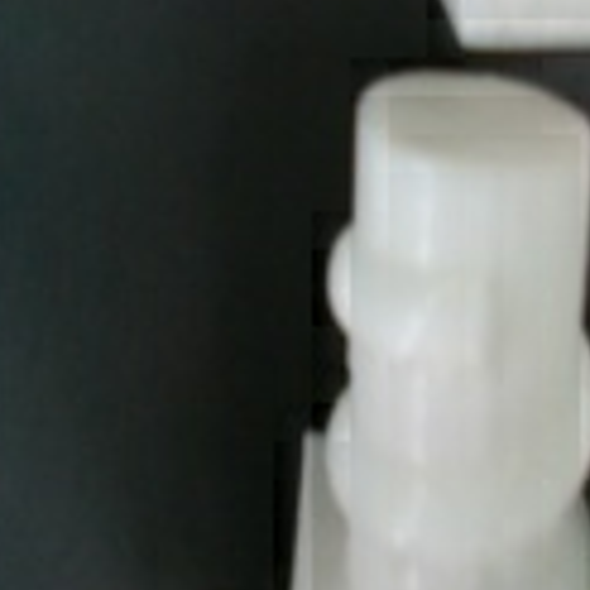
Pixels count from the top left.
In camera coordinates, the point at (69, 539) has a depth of 4 inches.
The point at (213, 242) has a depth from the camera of 3 inches.
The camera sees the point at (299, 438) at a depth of 3 inches.
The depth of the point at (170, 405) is 3 inches.
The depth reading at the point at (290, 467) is 3 inches.
